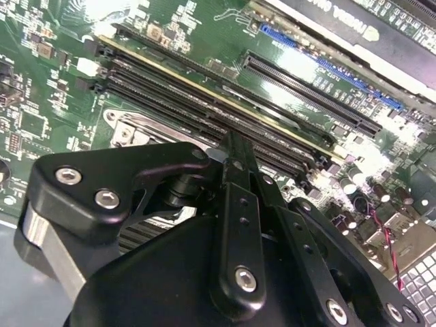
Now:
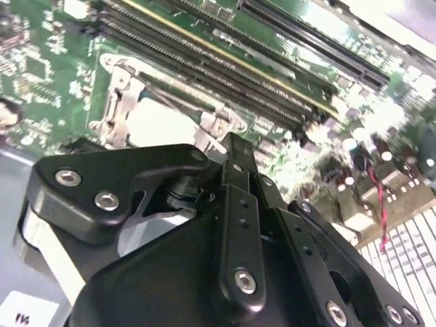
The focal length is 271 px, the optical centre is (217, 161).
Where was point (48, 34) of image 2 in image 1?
[51, 91]
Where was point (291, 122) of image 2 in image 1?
[293, 170]
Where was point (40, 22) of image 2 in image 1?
[46, 80]
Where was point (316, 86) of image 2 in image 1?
[317, 134]
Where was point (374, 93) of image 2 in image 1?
[368, 140]
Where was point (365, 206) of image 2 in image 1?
[370, 250]
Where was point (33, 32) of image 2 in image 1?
[34, 90]
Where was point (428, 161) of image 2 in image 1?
[423, 201]
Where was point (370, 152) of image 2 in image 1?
[368, 195]
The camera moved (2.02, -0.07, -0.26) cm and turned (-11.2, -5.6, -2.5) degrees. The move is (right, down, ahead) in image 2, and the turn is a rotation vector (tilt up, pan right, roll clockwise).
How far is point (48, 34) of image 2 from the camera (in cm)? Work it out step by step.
In image 1: (51, 91)
Lens distortion: small
Without the rotation = (51, 91) rotated by (11.2, 5.6, 2.5) degrees = (79, 29)
Parallax in x = 79 - 48 = 31 px
Pixels from centre = 79 - 217 = -138 px
Depth = (focal length × move right - pixels from centre × move ahead) / parallax = (271 × 2.02 - (-138) × (-0.26)) / 31 = (547.42 - 35.88) / 31 = 511.54 / 31 = 16.5 cm
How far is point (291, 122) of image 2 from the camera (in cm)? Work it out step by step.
In image 1: (293, 170)
Lens distortion: small
Without the rotation = (293, 170) rotated by (11.2, 5.6, 2.5) degrees = (324, 120)
Parallax in x = 324 - 291 = 33 px
Pixels from centre = 324 - 217 = 107 px
Depth = (focal length × move right - pixels from centre × move ahead) / parallax = (271 × 2.02 - 107 × (-0.26)) / 33 = (547.42 - (-27.82)) / 33 = 575.24 / 33 = 17.4 cm
